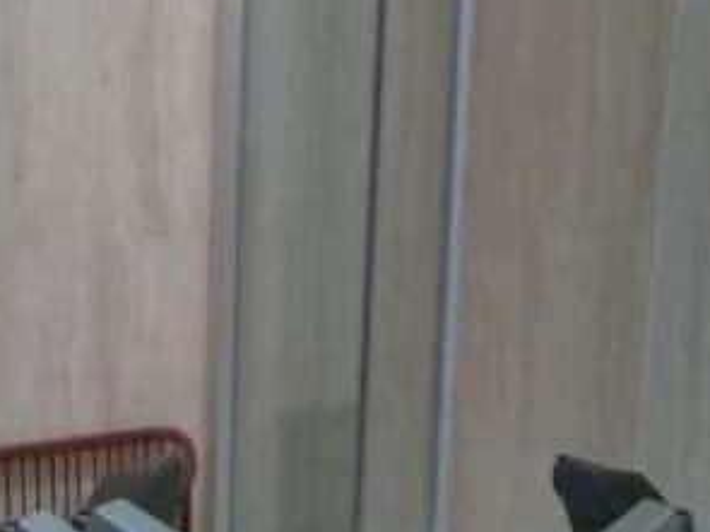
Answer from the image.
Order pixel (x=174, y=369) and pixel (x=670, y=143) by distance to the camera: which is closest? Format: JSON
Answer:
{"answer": "pixel (x=174, y=369)"}
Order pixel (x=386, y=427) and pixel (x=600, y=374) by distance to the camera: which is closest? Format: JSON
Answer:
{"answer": "pixel (x=386, y=427)"}
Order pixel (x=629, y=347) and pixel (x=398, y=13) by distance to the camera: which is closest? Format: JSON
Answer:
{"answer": "pixel (x=398, y=13)"}
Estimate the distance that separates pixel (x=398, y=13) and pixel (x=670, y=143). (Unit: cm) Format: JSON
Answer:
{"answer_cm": 85}
